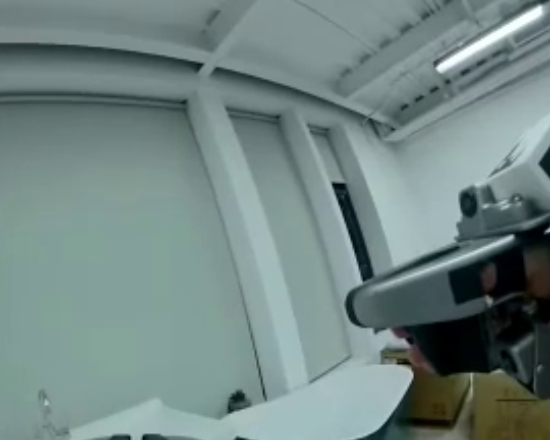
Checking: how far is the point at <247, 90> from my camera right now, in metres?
2.35 metres
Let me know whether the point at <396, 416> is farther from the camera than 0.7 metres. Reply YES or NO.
YES
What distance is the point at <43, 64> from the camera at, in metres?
1.23 metres
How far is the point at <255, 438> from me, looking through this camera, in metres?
0.96 metres
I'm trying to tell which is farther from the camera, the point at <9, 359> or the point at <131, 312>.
The point at <131, 312>
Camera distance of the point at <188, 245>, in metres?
1.65 metres
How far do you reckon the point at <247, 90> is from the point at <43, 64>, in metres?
1.44 metres
